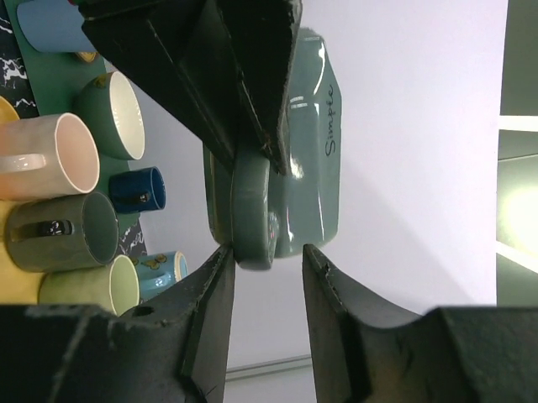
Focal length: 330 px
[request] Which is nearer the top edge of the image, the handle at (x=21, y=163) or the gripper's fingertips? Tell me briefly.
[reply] The handle at (x=21, y=163) is nearer the top of the image than the gripper's fingertips.
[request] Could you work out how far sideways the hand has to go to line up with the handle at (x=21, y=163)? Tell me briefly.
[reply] From here, 21.7 centimeters left.
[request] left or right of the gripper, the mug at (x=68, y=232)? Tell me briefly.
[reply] left
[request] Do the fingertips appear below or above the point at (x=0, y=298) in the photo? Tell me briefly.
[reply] The fingertips appear above the point at (x=0, y=298) in the photo.
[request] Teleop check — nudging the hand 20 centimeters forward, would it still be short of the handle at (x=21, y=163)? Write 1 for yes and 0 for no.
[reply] 0
